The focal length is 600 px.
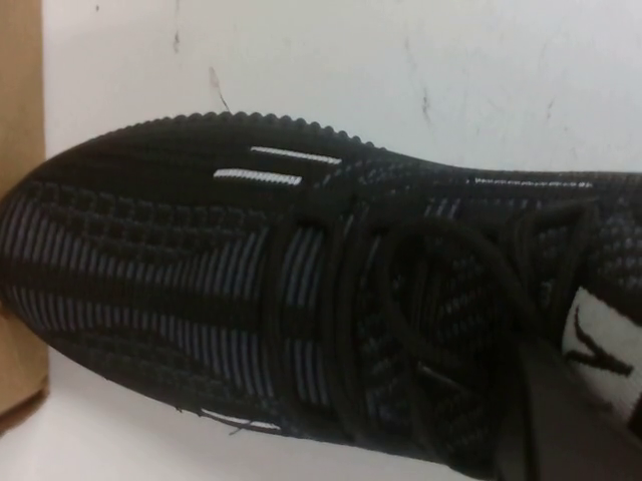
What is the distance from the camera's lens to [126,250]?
16.3 cm

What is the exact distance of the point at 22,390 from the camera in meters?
0.204

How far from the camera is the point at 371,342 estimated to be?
0.138 metres

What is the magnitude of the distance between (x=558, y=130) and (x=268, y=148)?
9.9 centimetres

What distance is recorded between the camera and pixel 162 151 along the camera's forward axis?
17.4cm

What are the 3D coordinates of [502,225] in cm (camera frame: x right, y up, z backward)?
(4.0, 0.5, -13.1)

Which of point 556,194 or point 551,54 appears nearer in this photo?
point 556,194

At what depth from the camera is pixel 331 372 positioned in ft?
0.470

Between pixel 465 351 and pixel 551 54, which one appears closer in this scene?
pixel 465 351

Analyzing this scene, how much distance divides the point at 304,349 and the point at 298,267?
20 mm

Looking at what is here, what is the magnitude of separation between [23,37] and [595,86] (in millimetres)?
191

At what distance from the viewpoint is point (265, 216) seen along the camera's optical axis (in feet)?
0.504

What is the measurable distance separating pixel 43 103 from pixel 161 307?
0.103 metres

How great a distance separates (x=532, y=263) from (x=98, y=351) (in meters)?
0.119

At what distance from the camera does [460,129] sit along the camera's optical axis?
20.5cm

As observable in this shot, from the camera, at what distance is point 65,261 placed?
0.554 feet

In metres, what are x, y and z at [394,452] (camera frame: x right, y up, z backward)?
(0.010, -0.026, -0.077)

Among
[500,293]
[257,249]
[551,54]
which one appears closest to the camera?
[500,293]

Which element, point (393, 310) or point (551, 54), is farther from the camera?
point (551, 54)

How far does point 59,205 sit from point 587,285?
0.137 meters

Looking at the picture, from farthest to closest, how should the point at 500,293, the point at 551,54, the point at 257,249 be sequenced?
the point at 551,54, the point at 257,249, the point at 500,293

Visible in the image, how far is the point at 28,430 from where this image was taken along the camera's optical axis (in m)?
0.233

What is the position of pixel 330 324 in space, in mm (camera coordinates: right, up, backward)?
(3, -18, -140)
